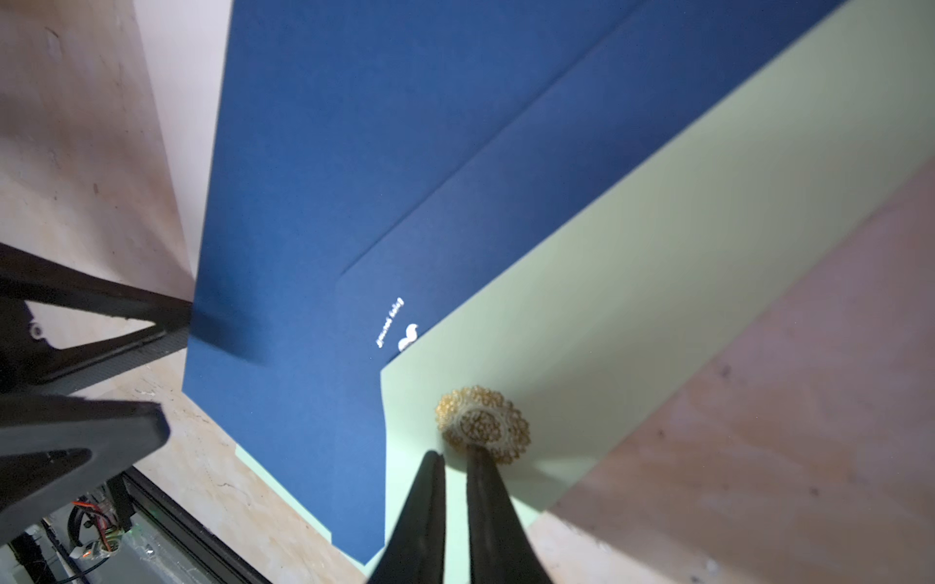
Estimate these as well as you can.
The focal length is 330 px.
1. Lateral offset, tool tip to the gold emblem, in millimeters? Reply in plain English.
From here, 7 mm right.
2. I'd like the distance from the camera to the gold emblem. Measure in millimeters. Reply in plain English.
Roughly 90 mm from the viewpoint.
